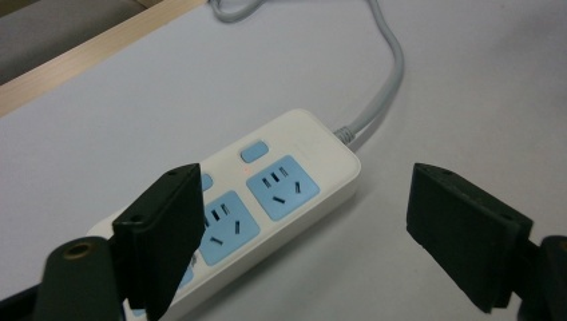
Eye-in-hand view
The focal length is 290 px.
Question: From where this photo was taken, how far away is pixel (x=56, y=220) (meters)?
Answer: 0.214 meters.

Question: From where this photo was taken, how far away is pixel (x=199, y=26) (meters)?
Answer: 0.347 meters.

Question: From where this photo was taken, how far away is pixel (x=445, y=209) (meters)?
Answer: 0.079 meters.

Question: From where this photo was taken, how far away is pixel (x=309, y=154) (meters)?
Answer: 0.189 meters.

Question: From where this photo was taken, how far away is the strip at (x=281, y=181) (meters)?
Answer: 0.179 meters.

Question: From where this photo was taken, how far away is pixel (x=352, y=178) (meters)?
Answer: 0.177 meters.

